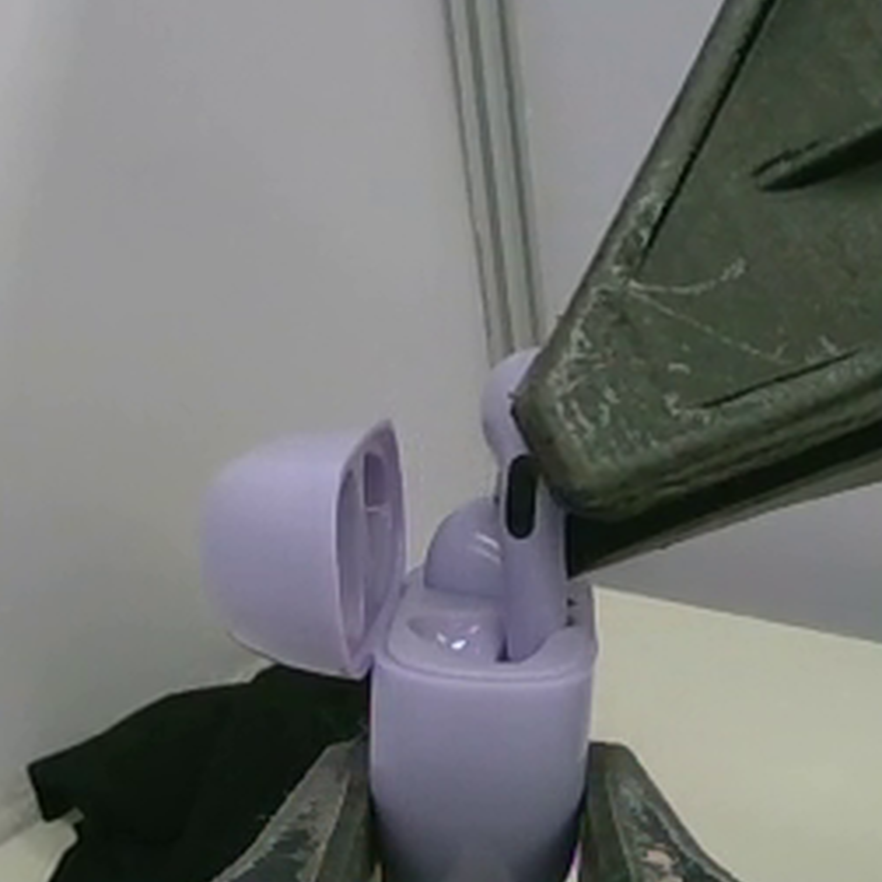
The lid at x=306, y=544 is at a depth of 4.7 in.
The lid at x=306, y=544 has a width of 0.7 in.
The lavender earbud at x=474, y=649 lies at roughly 4.8 in from the camera.
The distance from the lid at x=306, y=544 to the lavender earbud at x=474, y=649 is 0.7 in.
